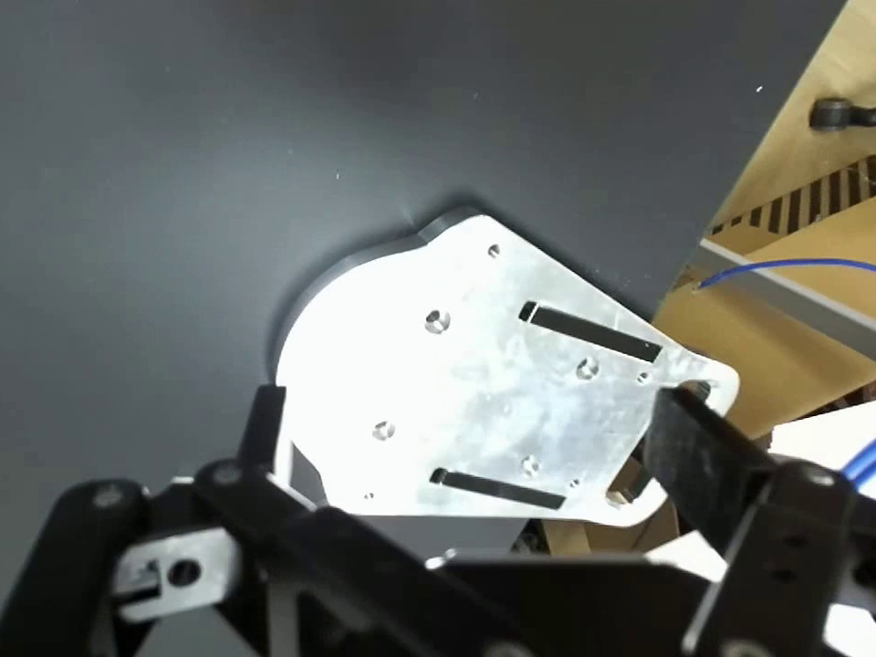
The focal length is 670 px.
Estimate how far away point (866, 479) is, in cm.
54.4
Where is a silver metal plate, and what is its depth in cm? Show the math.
Pixel: (436, 386)
Opposite edges: (415, 515), (569, 271)
Apparent span = √((569 − 415)² + (515 − 271)²) = 289 px
Real span ≈ 17.0 cm
Distance = focal length × real span / apparent span = 670 × 17.0 / 289 = 39.4 cm
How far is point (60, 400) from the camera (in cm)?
34.7
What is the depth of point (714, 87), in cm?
34.3
